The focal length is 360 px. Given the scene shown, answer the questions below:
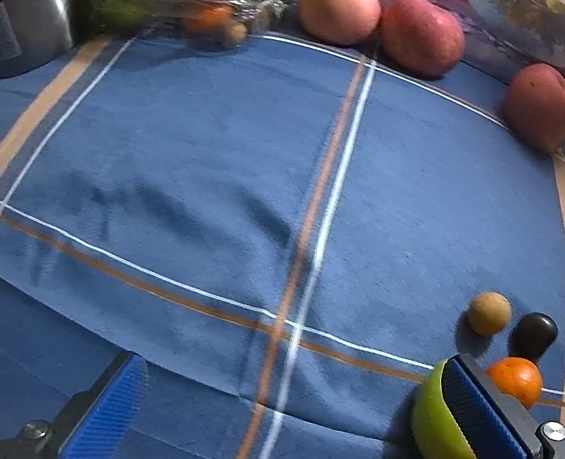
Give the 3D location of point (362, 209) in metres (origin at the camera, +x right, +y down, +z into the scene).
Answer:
(0.047, -0.012, 0.207)

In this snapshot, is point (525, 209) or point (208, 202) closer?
point (208, 202)

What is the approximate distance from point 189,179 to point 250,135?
0.050 meters

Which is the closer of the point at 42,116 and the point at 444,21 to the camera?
the point at 42,116

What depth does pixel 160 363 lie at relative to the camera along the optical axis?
153 millimetres

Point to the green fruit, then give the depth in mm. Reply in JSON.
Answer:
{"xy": [436, 415], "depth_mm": 132}

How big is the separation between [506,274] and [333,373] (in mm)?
134

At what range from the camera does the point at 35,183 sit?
7.39 inches

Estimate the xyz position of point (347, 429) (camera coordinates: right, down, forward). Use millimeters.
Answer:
(31, 96, 149)

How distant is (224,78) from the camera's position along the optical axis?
24.4 cm

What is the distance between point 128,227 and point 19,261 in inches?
2.84

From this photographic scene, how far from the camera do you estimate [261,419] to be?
0.483ft

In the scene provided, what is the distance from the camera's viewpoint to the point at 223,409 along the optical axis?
0.147m

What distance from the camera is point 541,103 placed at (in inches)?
9.01

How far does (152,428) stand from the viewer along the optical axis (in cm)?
13.8

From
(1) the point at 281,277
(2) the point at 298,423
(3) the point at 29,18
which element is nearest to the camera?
(2) the point at 298,423

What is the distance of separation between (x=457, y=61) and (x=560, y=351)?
0.250 m

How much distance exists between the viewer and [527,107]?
0.241 meters
